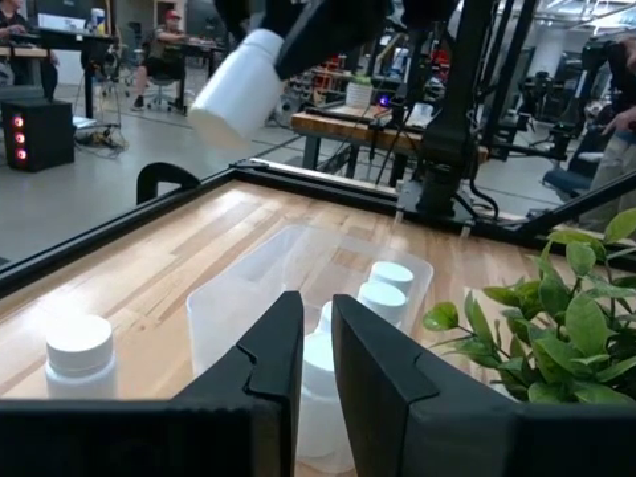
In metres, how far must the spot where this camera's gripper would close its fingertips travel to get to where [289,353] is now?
0.038

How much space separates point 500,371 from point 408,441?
206mm

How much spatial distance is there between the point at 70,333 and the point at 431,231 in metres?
0.577

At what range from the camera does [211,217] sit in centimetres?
61.0

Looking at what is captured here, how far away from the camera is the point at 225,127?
242 millimetres

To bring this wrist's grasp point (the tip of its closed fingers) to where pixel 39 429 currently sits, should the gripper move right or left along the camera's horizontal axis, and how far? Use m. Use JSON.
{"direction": "left", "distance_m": 0.023}

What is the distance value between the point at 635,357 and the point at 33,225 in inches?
109.69

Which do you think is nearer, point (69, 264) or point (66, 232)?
point (69, 264)

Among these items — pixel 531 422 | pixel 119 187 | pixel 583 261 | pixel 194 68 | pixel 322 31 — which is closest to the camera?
pixel 531 422

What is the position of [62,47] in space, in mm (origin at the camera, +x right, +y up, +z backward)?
(-2235, 1680, -3569)

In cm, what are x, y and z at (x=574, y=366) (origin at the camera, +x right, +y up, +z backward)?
(11.6, -5.8, -20.2)

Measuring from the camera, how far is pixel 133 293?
0.405 metres

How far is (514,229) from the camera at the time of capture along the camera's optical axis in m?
0.714

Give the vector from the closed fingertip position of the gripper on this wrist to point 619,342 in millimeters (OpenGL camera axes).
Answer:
(152, -33, -120)

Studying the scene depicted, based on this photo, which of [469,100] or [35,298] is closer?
[35,298]

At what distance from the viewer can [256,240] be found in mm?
570

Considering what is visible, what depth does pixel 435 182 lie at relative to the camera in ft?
2.387

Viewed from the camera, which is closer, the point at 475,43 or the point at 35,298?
the point at 35,298

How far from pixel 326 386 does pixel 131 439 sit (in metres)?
0.222

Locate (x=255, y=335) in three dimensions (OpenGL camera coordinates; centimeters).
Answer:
(-1.2, -1.8, -7.9)

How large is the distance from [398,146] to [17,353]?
5.405 ft

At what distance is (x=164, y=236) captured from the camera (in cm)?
53.0

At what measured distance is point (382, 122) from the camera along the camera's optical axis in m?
1.878

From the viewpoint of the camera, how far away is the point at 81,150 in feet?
12.373

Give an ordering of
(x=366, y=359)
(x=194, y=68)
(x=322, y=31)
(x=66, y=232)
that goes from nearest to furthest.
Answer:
1. (x=366, y=359)
2. (x=322, y=31)
3. (x=66, y=232)
4. (x=194, y=68)

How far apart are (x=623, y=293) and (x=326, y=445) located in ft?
0.594

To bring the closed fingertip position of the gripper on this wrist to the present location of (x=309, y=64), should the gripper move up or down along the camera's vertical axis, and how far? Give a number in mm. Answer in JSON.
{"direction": "up", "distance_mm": 129}
